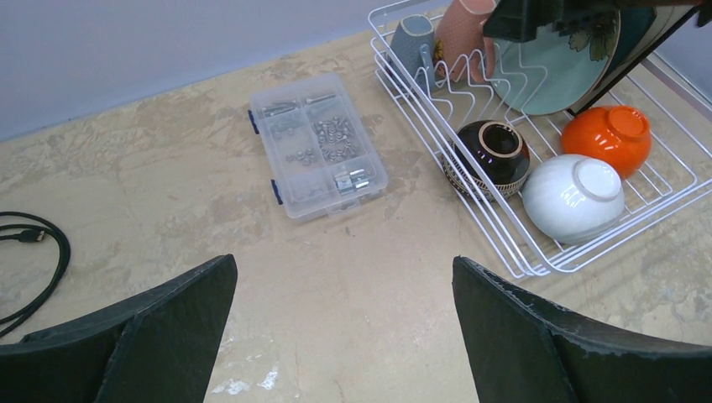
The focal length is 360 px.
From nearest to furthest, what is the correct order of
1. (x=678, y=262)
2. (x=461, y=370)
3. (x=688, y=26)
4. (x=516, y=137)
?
1. (x=461, y=370)
2. (x=516, y=137)
3. (x=678, y=262)
4. (x=688, y=26)

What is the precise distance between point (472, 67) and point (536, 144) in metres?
0.148

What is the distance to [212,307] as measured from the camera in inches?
4.85

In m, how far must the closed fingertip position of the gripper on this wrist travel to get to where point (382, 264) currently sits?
0.311

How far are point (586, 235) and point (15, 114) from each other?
2.547ft

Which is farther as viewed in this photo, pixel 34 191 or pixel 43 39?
pixel 34 191

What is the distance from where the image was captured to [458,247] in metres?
0.466

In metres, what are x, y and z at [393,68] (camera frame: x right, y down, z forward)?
(0.047, -0.193, 0.518)

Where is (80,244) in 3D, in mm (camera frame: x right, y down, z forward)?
(-352, 52, 450)

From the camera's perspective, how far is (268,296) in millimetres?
431

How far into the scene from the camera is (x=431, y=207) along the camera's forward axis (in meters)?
0.490

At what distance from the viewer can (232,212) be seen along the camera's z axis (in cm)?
47.6

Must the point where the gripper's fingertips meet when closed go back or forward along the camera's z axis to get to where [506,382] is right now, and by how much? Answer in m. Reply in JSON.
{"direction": "back", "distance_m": 0.055}

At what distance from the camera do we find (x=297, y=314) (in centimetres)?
42.4

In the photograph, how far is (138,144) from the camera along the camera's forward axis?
518 millimetres

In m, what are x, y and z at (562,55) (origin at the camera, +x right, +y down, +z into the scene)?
(0.270, -0.196, 0.478)

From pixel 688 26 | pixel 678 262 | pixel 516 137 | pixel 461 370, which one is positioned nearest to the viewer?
pixel 461 370

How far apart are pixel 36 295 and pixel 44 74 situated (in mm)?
293

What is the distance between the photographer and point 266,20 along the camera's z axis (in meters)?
0.558

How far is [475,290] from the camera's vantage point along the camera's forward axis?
11.8 cm

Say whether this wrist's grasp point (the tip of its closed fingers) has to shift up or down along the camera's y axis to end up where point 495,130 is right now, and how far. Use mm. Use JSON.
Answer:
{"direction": "up", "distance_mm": 113}

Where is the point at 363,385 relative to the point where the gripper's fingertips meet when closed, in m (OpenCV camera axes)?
(0.010, 0.175, 0.245)

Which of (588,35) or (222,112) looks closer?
(588,35)

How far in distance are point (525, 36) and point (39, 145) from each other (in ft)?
2.144

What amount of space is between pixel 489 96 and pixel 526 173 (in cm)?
18.7

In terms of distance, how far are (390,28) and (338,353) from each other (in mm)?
537

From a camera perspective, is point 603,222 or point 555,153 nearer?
point 603,222
